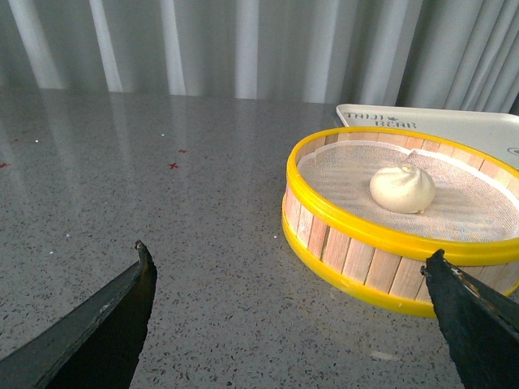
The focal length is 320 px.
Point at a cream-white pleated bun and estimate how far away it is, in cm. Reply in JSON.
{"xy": [402, 188], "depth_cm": 29.1}
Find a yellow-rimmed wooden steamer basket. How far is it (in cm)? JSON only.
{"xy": [349, 251], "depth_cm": 23.7}
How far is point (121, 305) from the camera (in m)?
0.077
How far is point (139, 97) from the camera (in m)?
0.722
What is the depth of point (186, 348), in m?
0.207
